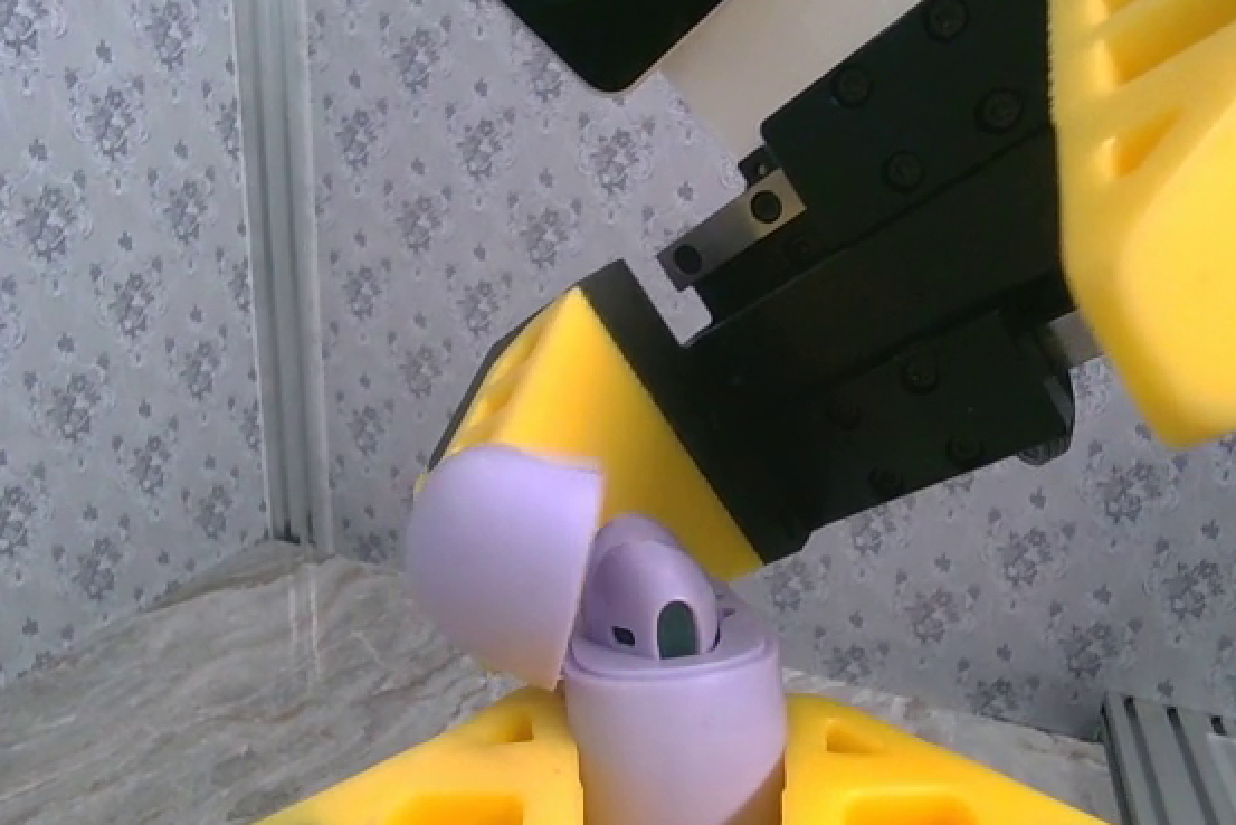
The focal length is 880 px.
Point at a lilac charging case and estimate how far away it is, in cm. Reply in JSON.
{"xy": [550, 598], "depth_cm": 7.3}
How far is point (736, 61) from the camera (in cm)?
14.6
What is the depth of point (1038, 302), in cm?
14.1
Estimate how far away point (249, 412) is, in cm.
79.0
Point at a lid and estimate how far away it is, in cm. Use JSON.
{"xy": [506, 519], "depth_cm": 7.4}
